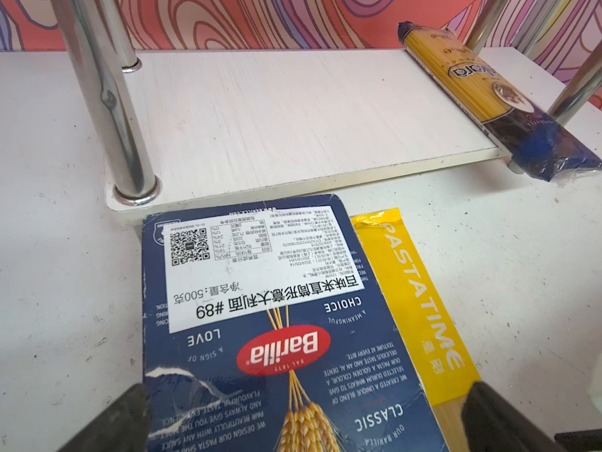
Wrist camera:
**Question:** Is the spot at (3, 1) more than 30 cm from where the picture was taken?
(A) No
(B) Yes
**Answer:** B

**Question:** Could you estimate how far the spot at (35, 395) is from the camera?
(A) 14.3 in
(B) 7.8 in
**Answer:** B

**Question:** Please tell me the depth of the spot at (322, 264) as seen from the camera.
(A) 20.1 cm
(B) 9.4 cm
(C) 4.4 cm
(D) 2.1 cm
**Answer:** A

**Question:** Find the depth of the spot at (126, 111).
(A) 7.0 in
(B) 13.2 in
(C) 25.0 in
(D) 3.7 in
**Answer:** A

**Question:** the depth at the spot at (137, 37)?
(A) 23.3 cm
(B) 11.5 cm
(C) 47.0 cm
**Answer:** C

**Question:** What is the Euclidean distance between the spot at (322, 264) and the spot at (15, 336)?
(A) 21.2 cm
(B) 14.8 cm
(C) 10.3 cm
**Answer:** A

